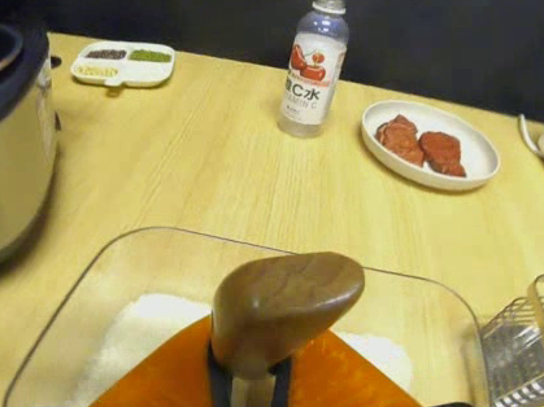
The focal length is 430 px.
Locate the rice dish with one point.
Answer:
(88, 302)

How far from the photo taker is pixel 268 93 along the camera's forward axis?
2.057 ft

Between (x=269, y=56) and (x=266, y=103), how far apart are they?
0.643ft

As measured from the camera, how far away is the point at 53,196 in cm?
37.5

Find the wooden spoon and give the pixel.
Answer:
(286, 309)

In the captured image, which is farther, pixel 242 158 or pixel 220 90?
pixel 220 90

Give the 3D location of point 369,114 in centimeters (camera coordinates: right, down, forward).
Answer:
(13.7, -13.6, 55.9)

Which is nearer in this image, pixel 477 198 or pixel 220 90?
pixel 477 198

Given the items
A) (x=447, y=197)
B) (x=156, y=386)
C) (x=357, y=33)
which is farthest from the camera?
(x=357, y=33)

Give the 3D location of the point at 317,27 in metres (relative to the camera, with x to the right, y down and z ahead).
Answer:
(0.054, -0.220, 0.428)

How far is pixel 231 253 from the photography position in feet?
1.18

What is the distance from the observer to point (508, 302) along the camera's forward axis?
0.34m

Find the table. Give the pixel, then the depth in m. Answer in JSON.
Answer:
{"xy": [192, 173], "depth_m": 0.442}

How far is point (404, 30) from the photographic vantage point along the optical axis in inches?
26.02

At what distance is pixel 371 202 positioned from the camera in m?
0.44

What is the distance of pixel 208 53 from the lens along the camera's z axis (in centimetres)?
74.7

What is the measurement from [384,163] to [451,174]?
0.09 metres

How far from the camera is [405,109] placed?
23.25 inches

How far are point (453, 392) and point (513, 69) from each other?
69.7 centimetres

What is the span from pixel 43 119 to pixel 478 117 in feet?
2.24
